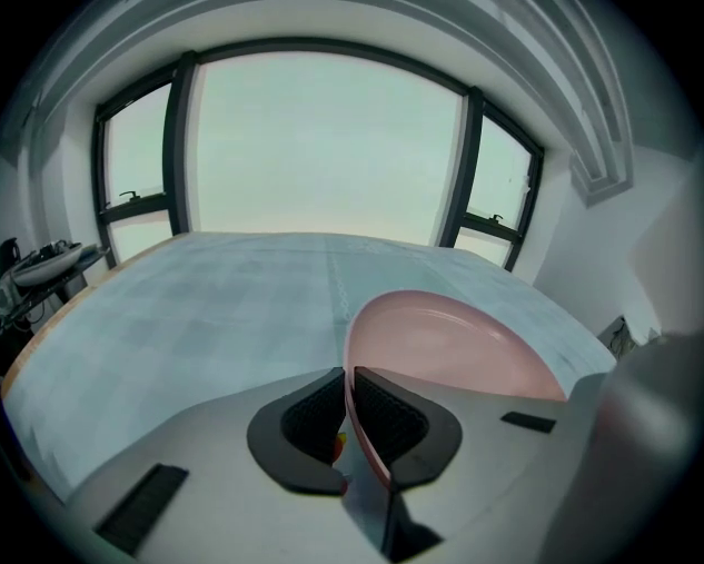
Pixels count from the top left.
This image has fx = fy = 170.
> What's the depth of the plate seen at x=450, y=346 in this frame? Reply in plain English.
Around 0.171 metres.
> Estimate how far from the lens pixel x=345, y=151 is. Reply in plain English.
0.748 metres, roughly.
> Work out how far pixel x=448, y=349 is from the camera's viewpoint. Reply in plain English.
Roughly 0.167 metres from the viewpoint.
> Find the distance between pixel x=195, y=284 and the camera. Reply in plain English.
It's roughly 0.238 metres from the lens.
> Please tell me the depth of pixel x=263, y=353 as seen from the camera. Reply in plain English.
Around 0.156 metres.
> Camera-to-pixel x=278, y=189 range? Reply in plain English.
Around 0.788 metres.
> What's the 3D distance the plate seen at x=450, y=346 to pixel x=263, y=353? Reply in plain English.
approx 0.208 metres
